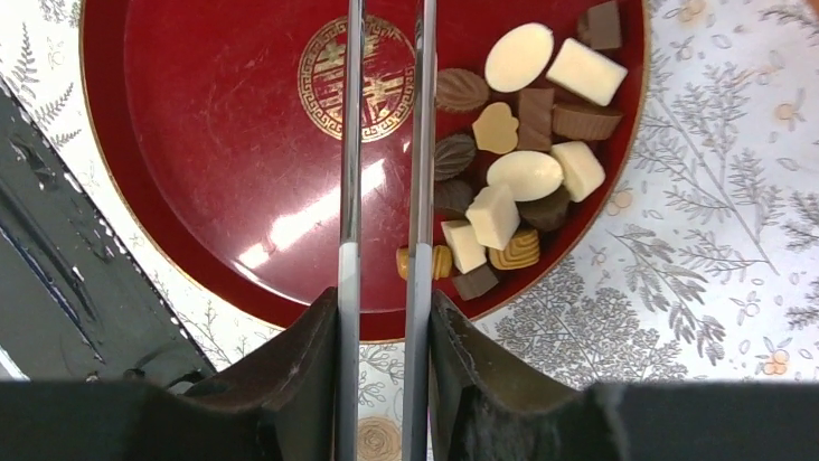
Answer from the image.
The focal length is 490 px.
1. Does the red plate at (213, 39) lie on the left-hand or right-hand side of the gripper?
Left.
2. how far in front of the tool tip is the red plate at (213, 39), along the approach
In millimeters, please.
Roughly 185mm.
